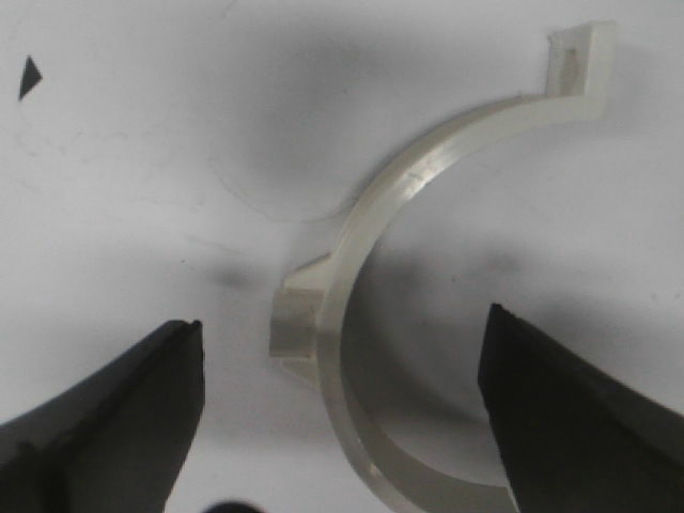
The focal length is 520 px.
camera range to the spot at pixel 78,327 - 146 mm
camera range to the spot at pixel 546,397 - 93 mm
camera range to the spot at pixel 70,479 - 66 mm
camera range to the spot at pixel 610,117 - 139 mm
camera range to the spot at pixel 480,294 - 149 mm
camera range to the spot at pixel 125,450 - 81 mm
